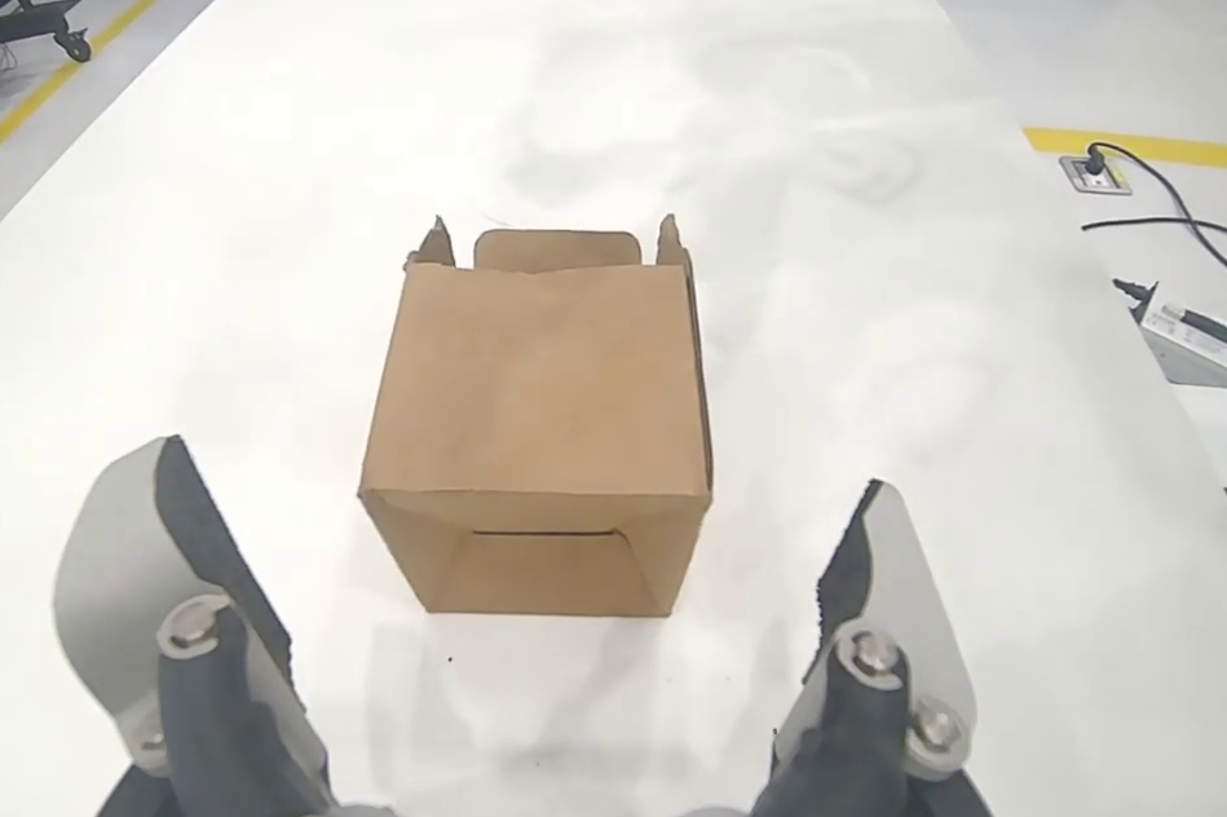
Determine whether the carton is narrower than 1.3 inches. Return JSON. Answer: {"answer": false}
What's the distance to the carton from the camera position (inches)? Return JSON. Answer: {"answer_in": 5.6}
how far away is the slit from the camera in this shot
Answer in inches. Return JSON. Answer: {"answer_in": 6.0}
